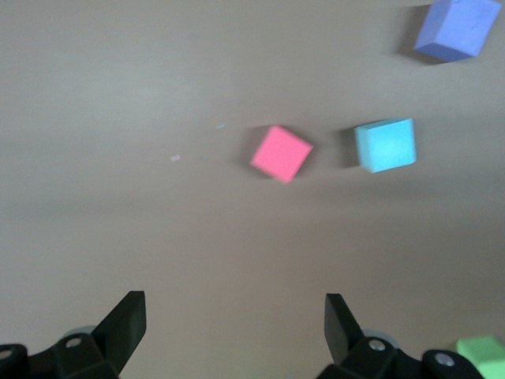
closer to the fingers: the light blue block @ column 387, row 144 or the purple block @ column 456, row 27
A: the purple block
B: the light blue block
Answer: B
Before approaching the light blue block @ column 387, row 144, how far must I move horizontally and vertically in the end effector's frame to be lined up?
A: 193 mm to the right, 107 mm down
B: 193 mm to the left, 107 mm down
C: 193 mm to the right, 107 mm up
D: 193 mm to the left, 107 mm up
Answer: C
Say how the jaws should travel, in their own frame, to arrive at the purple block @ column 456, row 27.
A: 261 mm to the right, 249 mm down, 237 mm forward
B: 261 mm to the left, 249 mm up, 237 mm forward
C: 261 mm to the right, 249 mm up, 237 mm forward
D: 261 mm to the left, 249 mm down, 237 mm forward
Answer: C
